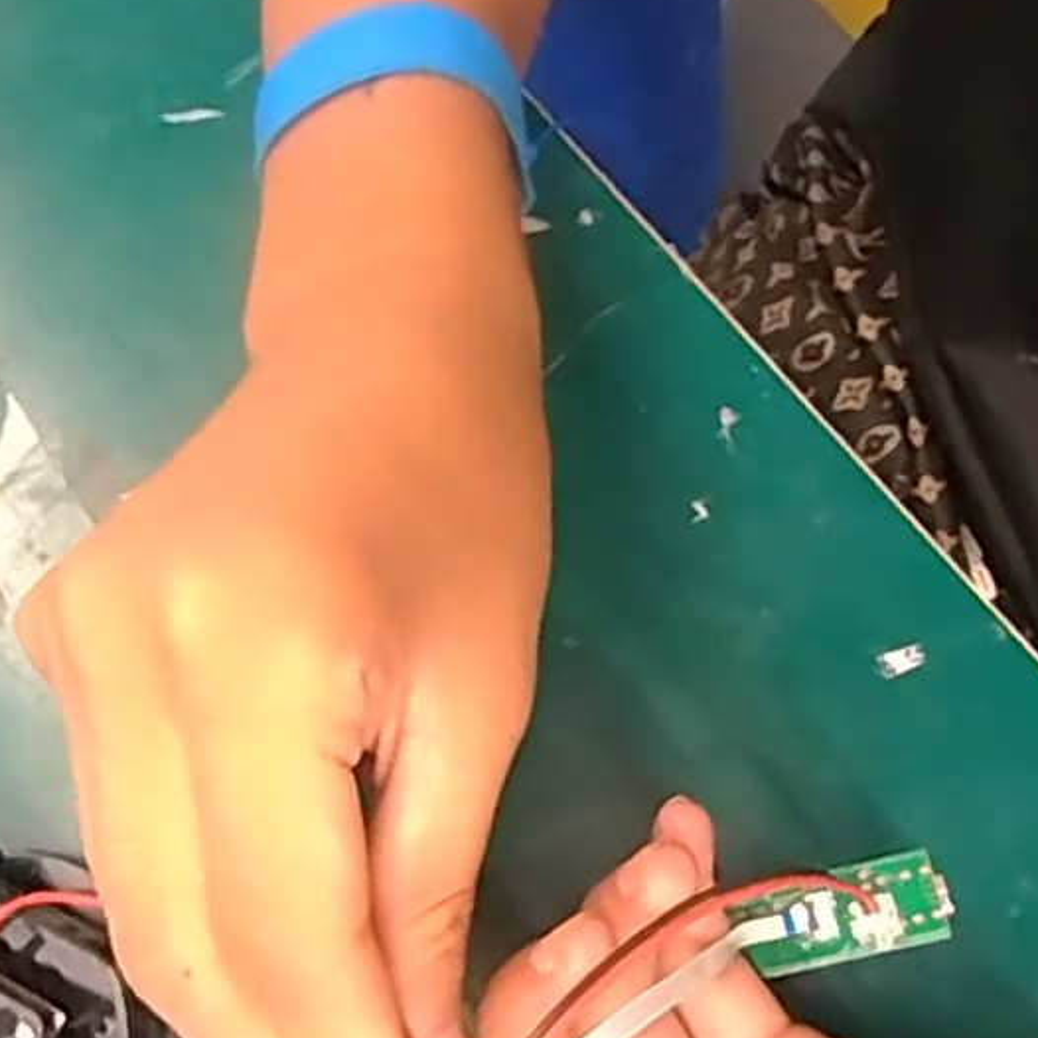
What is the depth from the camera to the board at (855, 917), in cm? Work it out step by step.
Edges: (739, 937), (950, 892)
Real span across the view ≈ 4.3 cm
Apparent span = sqrt((950 - 739)^2 + (937 - 892)^2) = 216 px
Focal length ≈ 1180 px
Distance = focal length * real span / apparent span = 1180 * 4.3 / 216 = 23.5 cm
